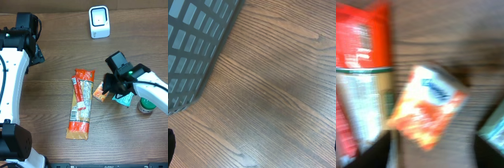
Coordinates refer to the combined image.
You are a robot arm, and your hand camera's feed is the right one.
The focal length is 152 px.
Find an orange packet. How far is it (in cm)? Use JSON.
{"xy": [426, 109], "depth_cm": 13.8}
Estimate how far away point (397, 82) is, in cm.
17.4
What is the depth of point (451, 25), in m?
0.139
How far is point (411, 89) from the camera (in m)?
0.140
